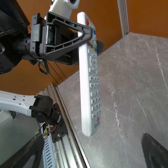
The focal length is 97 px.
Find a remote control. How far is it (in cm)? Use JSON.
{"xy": [89, 83], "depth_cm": 14.8}
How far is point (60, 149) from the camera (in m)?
0.387
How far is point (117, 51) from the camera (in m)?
0.680
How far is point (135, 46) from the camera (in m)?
0.643
